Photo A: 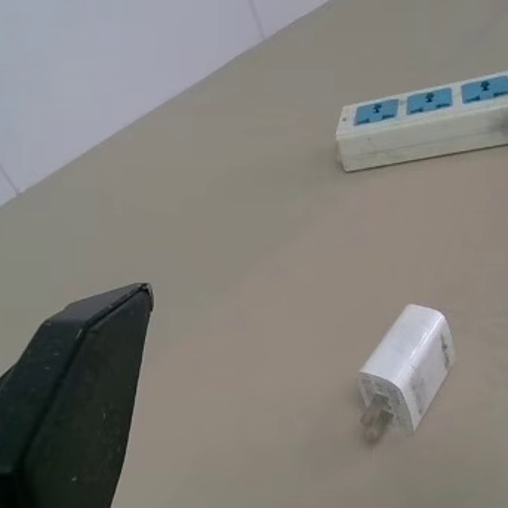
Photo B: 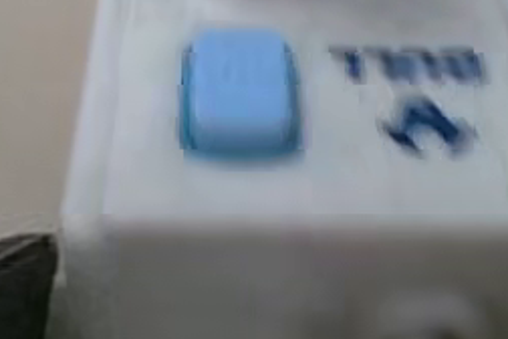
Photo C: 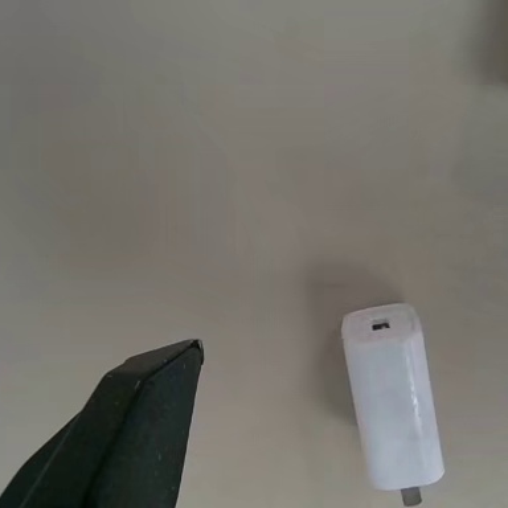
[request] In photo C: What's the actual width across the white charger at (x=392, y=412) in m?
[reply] 0.022 meters
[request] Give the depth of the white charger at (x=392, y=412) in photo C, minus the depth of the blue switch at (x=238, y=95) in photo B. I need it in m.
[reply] 0.052 meters
